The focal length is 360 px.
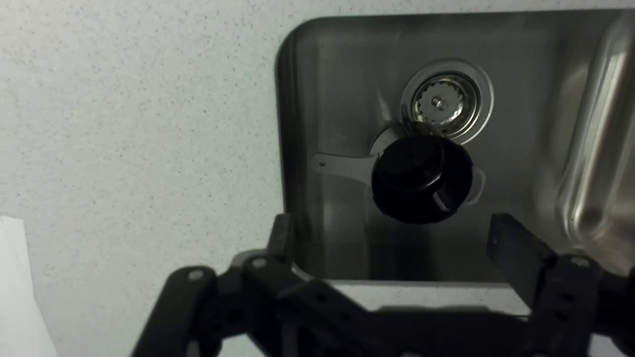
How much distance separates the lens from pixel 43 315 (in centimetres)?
43.4

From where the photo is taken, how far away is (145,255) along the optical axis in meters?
0.39

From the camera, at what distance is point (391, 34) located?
1.389 feet

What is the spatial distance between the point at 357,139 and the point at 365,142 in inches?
0.46

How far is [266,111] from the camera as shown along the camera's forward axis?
318mm

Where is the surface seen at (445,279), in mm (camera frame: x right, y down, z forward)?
(153, 121, 438)

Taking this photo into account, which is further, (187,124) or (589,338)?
(187,124)

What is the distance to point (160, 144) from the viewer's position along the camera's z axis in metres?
0.34

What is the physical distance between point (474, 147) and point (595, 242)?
19.5cm

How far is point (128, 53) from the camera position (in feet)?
1.00

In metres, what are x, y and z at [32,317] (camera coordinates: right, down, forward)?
(-0.342, 0.165, 0.436)

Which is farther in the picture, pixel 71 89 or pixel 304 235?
pixel 304 235

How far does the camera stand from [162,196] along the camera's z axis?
0.36 meters

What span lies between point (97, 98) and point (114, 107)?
0.050 ft

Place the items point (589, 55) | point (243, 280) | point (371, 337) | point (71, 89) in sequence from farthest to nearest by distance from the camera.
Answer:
point (589, 55), point (71, 89), point (243, 280), point (371, 337)

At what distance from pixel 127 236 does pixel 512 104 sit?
0.47 m

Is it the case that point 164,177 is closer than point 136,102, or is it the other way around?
point 136,102

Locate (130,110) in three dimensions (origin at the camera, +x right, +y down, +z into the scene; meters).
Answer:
(-0.167, -0.062, 0.324)

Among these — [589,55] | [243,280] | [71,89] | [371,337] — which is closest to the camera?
[371,337]

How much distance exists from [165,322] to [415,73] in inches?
16.82

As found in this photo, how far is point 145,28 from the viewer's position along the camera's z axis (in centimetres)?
29.6

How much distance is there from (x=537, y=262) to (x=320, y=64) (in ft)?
1.14

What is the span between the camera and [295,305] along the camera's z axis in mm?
90
